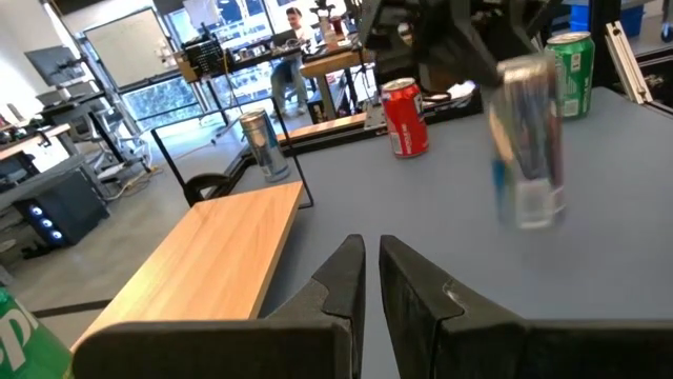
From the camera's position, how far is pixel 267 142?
2.104ft

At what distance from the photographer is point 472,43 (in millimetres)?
248

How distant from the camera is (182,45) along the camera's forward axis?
10.844 ft

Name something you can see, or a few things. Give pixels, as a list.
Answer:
- seated person [296,21]

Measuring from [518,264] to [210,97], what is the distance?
406.9 cm

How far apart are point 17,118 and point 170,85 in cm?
142.9

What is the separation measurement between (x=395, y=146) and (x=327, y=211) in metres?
0.177

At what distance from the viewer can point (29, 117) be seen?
322.2 centimetres

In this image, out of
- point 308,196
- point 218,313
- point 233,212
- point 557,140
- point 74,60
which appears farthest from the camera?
point 74,60

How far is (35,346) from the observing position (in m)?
0.251

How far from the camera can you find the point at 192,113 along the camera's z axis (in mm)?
4077

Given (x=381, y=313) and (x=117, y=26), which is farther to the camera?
(x=117, y=26)

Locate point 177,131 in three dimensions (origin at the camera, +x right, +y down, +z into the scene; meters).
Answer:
(-2.036, -0.766, 4.256)

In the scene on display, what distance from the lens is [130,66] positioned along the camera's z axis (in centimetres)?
383.3

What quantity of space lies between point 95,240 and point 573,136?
3.256 m

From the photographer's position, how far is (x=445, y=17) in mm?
257

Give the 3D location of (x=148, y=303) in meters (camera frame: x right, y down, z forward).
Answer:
(-0.206, 0.121, 0.365)

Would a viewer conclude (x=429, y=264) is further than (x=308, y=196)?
No
